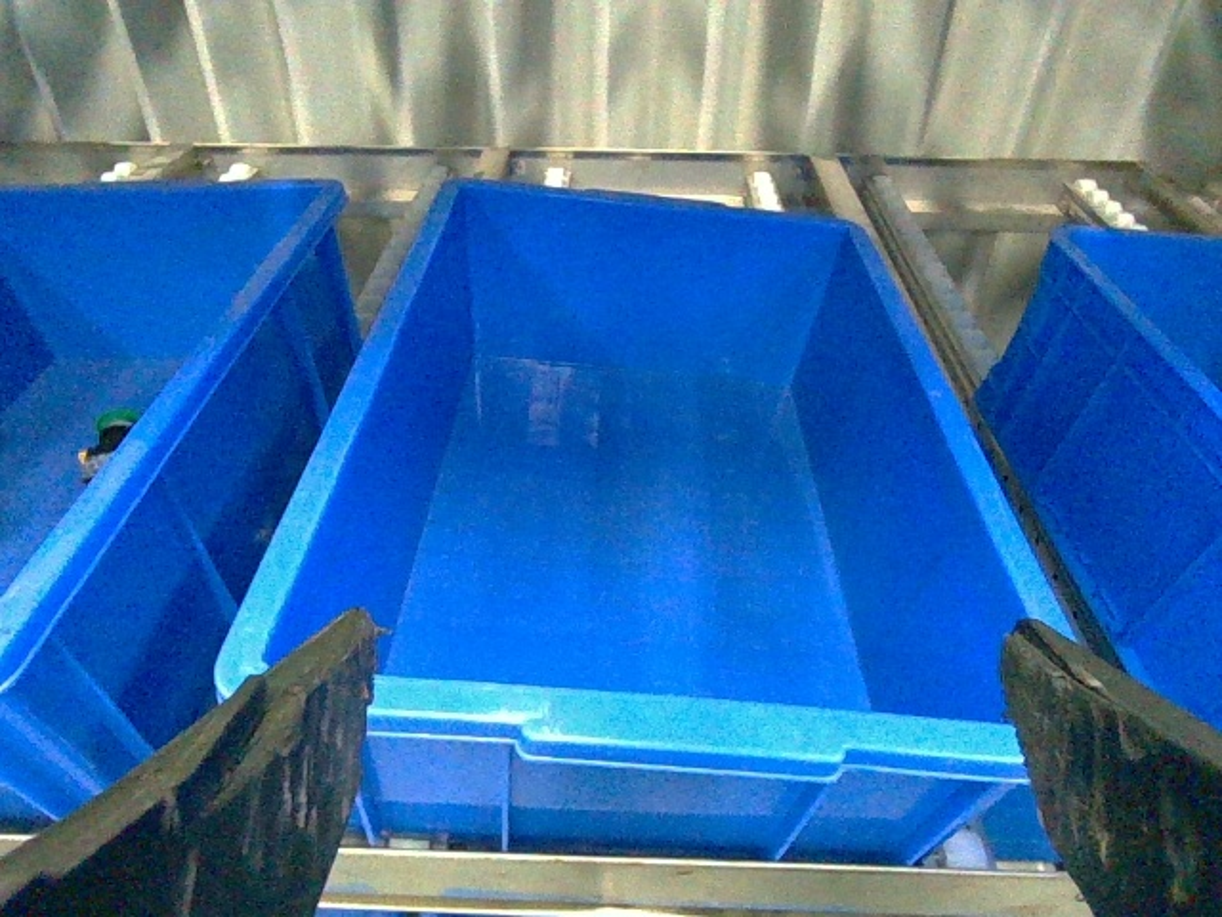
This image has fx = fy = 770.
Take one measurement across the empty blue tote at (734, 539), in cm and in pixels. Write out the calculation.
Real size ≈ 34.5 cm
Edge pixels: (296, 493), (1040, 572)
Size in pixels = √((1040 - 296)² + (572 - 493)²) = 748 px
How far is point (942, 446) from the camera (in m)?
0.431
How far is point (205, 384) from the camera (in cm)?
39.7
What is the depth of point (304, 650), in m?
0.087
